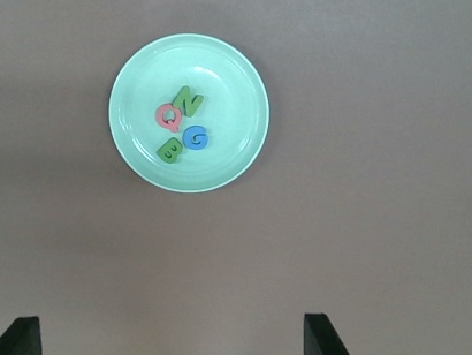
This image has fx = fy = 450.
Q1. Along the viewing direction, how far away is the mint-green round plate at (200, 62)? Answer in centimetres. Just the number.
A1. 55.5

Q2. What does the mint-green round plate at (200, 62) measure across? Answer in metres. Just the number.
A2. 0.197

